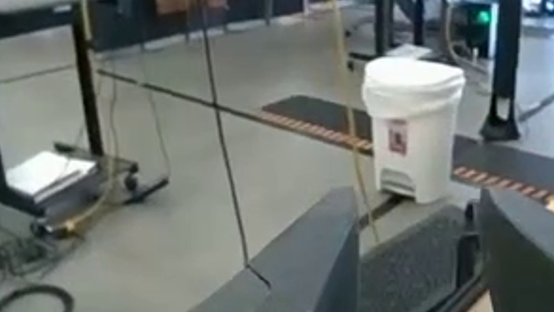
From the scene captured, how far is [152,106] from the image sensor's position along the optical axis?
14.753 ft

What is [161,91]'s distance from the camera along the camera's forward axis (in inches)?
189.91

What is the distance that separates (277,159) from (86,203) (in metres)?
1.017

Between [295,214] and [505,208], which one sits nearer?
[505,208]

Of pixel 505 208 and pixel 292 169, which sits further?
pixel 292 169

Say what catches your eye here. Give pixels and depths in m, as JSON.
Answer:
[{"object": "white bin", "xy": [411, 125], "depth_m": 2.786}]

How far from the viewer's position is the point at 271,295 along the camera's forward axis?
2.65 inches

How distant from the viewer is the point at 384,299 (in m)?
1.287

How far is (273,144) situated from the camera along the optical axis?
372.0 centimetres

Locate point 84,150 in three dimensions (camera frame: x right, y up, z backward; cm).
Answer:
(-101.2, 3.7, -343.0)

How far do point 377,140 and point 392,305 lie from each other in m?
1.812

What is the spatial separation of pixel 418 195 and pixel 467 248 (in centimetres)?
208.5

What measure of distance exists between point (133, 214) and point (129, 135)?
3.429 ft

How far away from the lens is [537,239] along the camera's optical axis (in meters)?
0.077

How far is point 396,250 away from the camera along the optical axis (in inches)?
56.81

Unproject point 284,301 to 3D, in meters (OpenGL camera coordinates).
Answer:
(0.001, -0.015, -0.066)

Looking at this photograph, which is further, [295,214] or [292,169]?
[292,169]

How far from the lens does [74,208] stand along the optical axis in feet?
10.175
